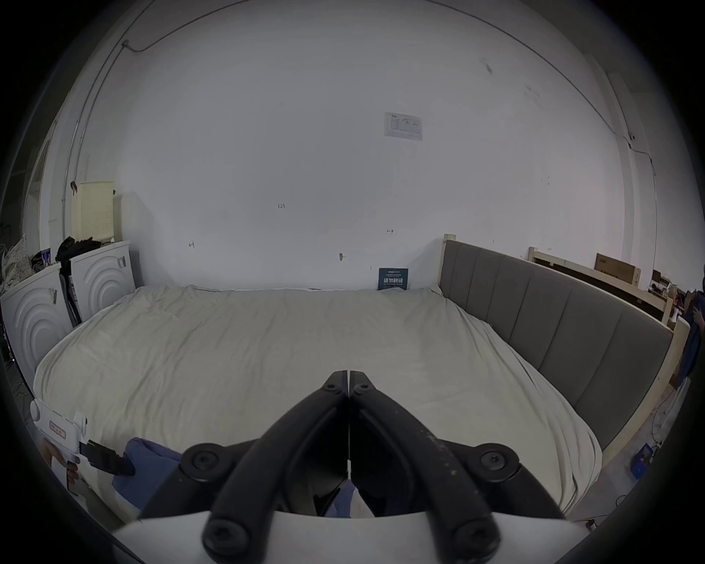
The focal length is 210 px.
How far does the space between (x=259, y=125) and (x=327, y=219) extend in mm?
718

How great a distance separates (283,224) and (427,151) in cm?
93.9

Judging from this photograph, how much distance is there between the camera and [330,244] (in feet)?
3.75

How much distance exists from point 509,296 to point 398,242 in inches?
27.80

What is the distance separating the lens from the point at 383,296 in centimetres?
104.8

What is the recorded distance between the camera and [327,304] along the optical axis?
0.94 meters

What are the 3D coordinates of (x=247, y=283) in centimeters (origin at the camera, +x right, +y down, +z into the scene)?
(-64.5, 0.4, 117.1)

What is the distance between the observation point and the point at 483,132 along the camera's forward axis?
3.177 ft

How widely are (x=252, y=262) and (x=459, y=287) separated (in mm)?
1136

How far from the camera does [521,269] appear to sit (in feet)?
1.72

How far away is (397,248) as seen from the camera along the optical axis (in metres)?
1.18

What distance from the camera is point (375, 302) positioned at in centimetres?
97.6

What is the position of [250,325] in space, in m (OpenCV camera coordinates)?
(-0.380, 0.158, 0.709)

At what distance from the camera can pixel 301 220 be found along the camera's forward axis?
1.09 meters

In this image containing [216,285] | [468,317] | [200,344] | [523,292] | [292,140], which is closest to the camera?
[523,292]

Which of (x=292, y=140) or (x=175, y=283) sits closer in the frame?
(x=292, y=140)

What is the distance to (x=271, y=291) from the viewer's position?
42.78 inches

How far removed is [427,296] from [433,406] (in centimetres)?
71.5

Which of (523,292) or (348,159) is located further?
(348,159)

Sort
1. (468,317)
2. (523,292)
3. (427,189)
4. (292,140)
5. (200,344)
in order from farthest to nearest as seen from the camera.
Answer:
(427,189), (292,140), (468,317), (200,344), (523,292)

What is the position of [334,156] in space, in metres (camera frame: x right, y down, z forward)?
(-0.099, -0.688, 1.000)

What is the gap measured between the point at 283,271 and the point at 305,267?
0.13 m

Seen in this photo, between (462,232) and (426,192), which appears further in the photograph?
(462,232)
